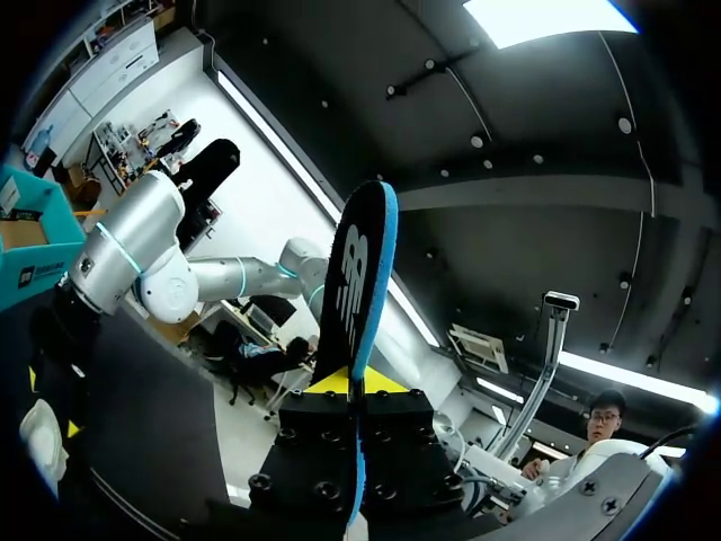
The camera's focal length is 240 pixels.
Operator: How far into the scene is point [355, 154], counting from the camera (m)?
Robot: 3.05
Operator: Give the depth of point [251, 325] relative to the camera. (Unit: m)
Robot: 2.51
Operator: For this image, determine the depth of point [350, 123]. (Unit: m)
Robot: 2.72
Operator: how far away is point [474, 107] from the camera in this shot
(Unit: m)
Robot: 1.50
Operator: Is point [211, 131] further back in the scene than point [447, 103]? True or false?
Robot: true
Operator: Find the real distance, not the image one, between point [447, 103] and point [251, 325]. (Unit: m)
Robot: 3.11
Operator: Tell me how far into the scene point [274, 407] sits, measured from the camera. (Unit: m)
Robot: 2.66
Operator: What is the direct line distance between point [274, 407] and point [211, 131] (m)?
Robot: 3.81
